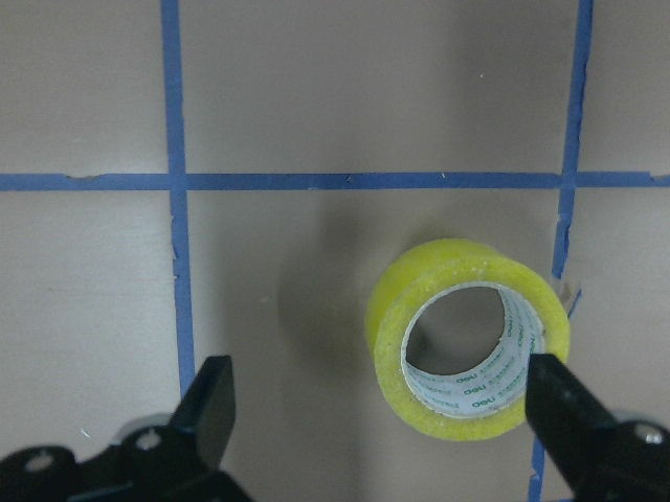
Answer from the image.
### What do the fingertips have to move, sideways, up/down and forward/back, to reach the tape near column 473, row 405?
right 6.2 cm; down 7.8 cm; forward 11.7 cm

